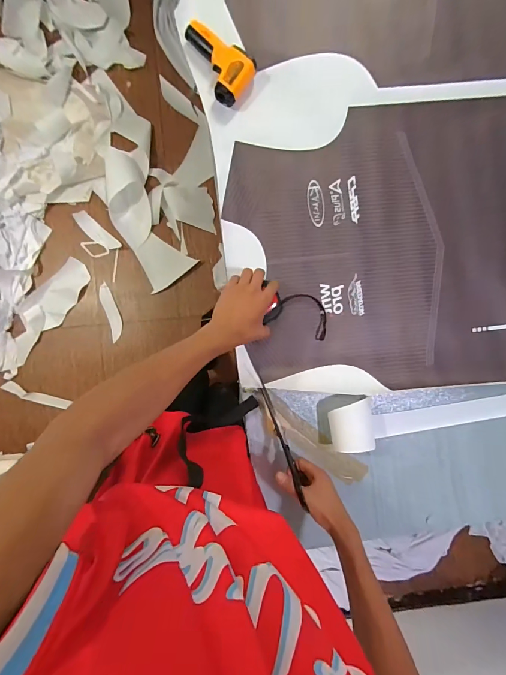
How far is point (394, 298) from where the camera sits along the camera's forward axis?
0.637 meters

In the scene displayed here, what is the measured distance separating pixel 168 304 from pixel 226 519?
42.52 inches

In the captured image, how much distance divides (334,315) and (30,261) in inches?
48.44

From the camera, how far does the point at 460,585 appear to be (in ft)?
4.359

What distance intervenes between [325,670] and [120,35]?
1834 millimetres

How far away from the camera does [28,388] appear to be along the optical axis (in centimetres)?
131.5

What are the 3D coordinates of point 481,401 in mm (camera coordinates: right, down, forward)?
(444, 124, 650)

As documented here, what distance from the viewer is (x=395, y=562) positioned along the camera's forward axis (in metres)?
1.321

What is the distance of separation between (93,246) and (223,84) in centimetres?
91.7

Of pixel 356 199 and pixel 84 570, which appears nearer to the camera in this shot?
pixel 84 570

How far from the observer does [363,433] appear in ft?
1.926

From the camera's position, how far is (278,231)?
0.633 metres

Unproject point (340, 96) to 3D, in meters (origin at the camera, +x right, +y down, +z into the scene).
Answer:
(0.165, -0.457, 0.634)

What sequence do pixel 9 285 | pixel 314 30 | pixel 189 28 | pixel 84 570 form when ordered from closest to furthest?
1. pixel 84 570
2. pixel 189 28
3. pixel 314 30
4. pixel 9 285

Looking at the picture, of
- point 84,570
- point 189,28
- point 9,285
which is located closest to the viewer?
point 84,570

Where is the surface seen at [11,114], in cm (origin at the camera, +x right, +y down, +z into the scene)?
(-91.7, -84.5, 126.9)

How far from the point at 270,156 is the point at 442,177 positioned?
33.7cm

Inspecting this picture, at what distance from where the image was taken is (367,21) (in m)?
0.649

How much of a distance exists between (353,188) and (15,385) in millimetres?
1381

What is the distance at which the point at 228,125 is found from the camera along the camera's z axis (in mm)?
622

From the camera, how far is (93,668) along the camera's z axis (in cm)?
15.1
